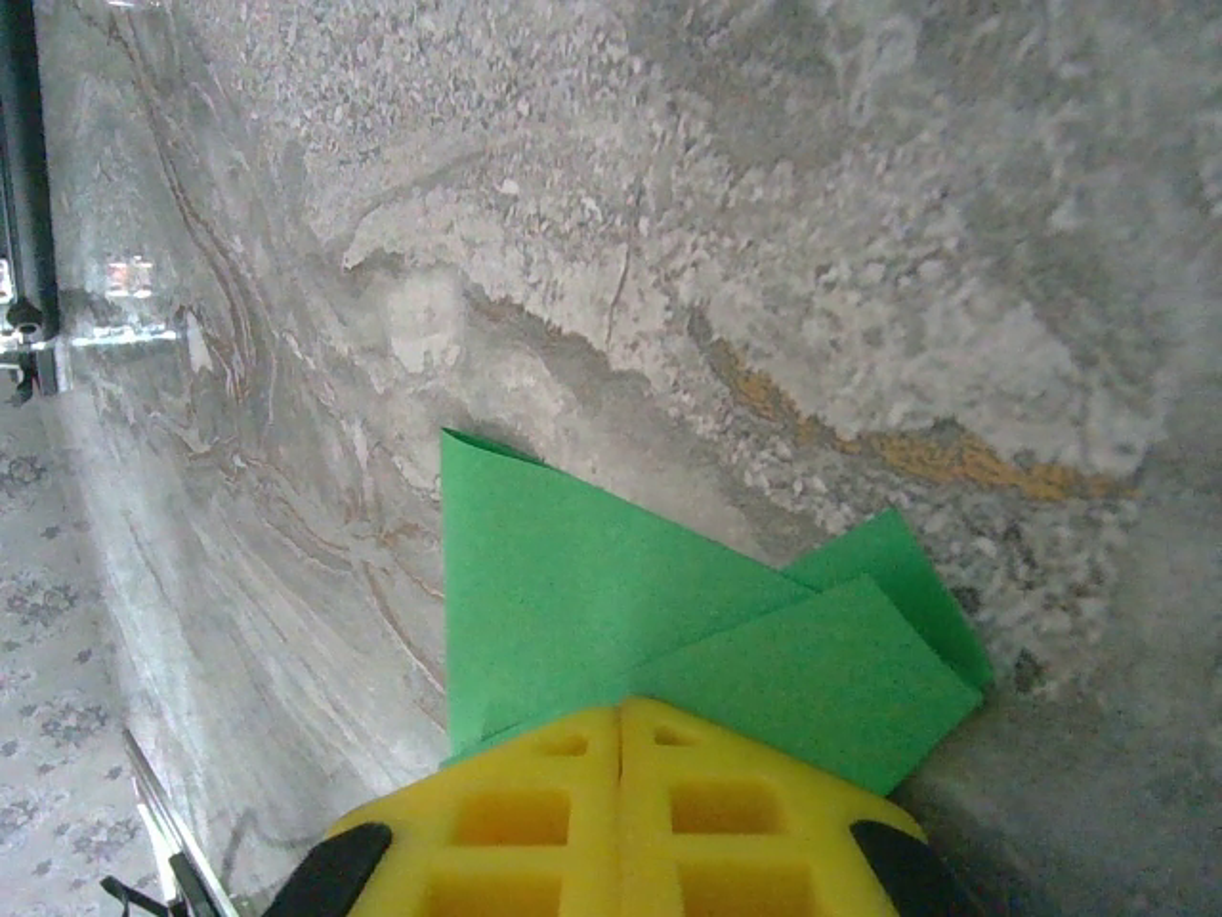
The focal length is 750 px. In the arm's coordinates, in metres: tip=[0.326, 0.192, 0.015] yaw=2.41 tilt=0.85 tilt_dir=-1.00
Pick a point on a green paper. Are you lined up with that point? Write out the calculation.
Green paper: at (583, 600)
Where the gripper would land if it went straight down: (639, 731)
Error right in the image ≈ -0.008 m
Error up in the image ≈ 0.017 m
Image right, in the arm's axes = (cos(yaw), sin(yaw)) = (cos(2.41), sin(2.41)) = (-0.744, 0.668)
Image up, in the arm's axes = (-sin(yaw), cos(yaw)) = (-0.668, -0.744)
Move = error right × image right + error up × image up = -0.008 × (-0.744, 0.668) + 0.017 × (-0.668, -0.744) = (-0.005, -0.018) m
New position = tip + move = (0.326, 0.192) + (-0.005, -0.018) = (0.321, 0.174) m
Length of the move = √((-0.005)² + (-0.018)²) = 0.019 m
Lined up (within 0.02 m)? 0.019 < 0.02, so yes
